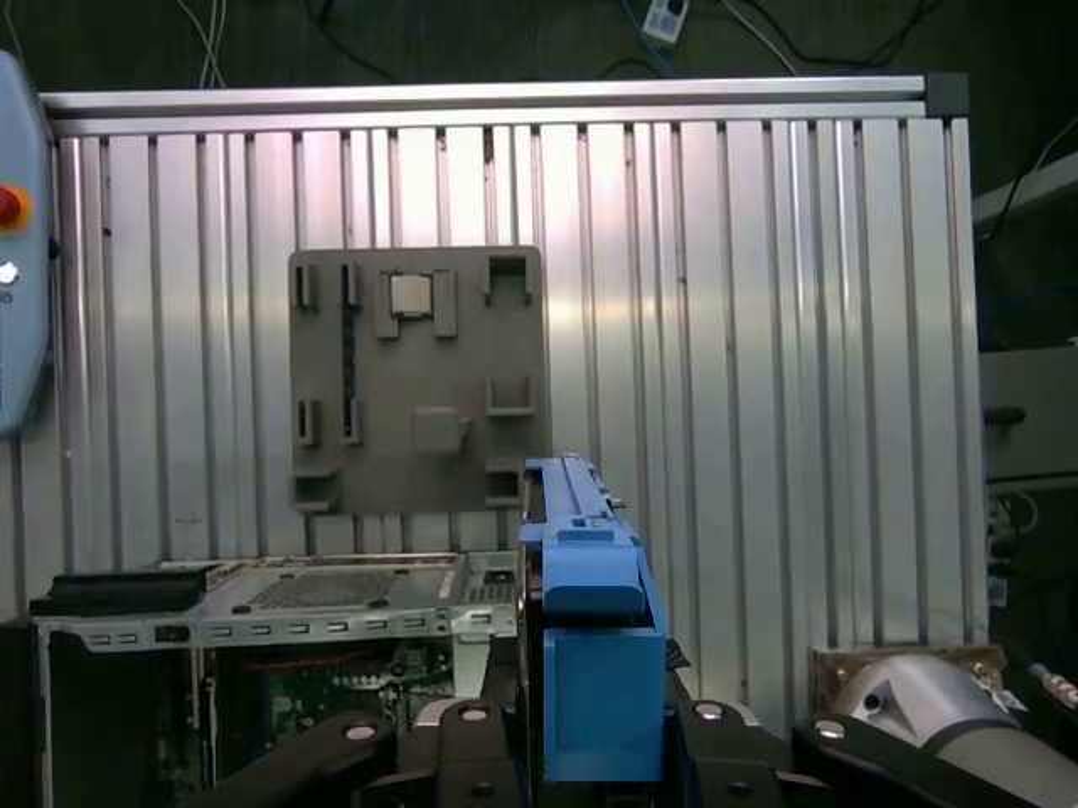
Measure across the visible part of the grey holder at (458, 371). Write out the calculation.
Actual span ≈ 21.5 cm
Edge pixels: (416, 250), (422, 511)
Apparent span = sqrt((422 - 416)^2 + (511 - 250)^2) = 261 px
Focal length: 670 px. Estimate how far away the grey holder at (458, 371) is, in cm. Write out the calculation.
Distance = focal length * actual span / apparent span = 670 * 21.5 / 261 = 55.2 cm
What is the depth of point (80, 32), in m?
1.384
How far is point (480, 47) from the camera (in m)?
1.400
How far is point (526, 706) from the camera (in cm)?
12.5
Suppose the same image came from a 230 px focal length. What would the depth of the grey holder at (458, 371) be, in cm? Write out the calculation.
Distance = focal length * actual span / apparent span = 230 * 21.5 / 261 = 18.9 cm
